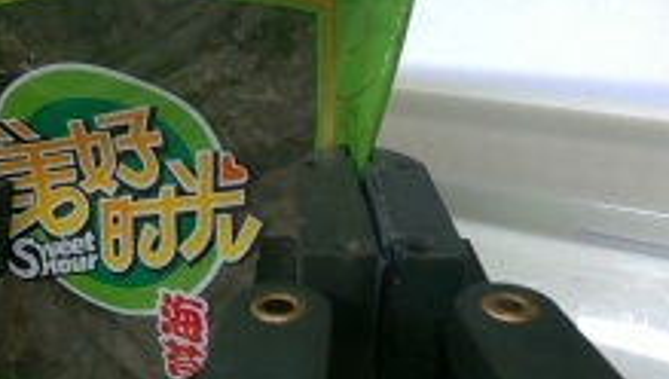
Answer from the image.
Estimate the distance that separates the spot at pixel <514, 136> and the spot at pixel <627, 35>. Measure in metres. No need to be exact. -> Around 0.08 m.
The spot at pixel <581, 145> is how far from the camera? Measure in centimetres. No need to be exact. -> Around 17 cm.
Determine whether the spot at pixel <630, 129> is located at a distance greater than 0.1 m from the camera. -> Yes.
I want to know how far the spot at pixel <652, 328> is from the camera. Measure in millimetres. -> Around 163 mm.
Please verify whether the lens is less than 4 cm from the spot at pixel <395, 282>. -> No.
